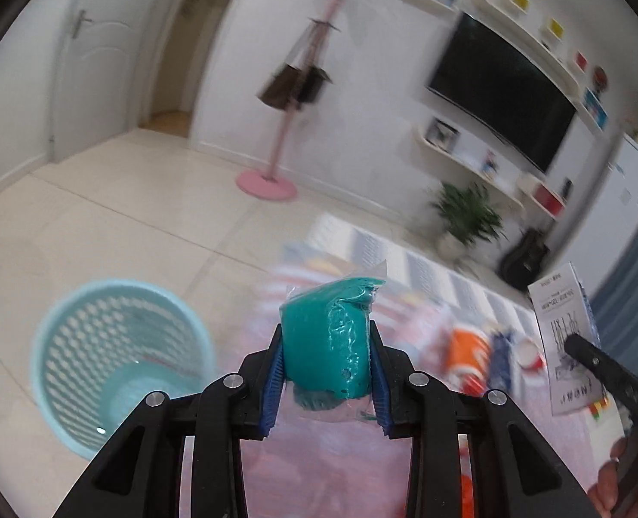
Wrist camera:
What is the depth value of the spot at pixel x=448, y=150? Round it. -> Approximately 142 centimetres.
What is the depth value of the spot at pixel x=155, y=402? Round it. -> Approximately 6 centimetres.
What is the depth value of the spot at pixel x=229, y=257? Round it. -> Approximately 94 centimetres.
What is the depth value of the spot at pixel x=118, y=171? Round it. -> Approximately 113 centimetres.
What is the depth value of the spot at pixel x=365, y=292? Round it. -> Approximately 10 centimetres.
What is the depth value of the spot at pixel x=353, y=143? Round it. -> Approximately 152 centimetres.
